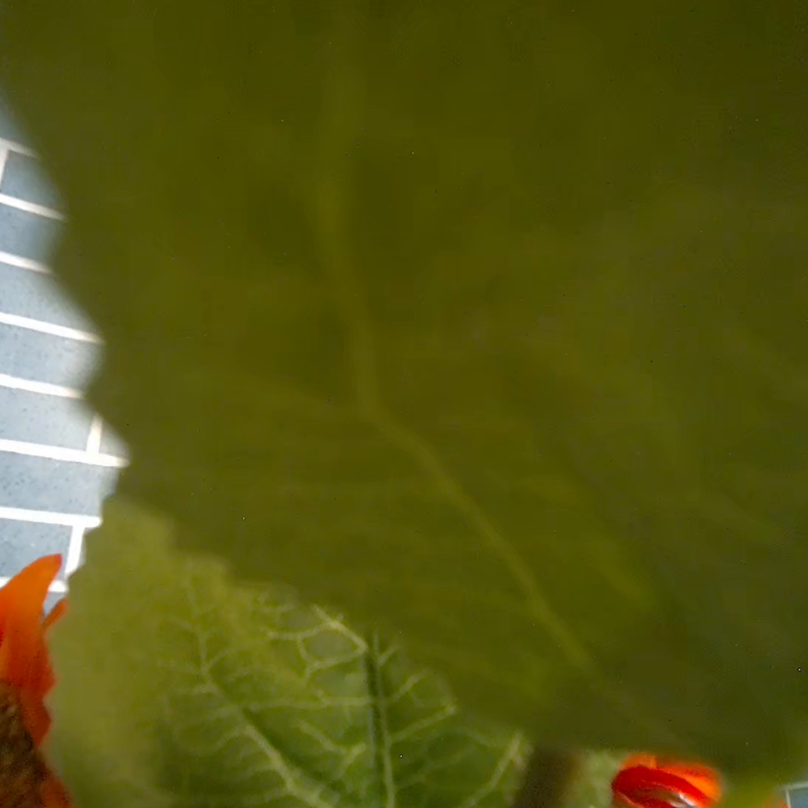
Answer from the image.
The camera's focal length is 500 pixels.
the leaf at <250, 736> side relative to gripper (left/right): Left
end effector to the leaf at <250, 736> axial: 0.8 centimeters
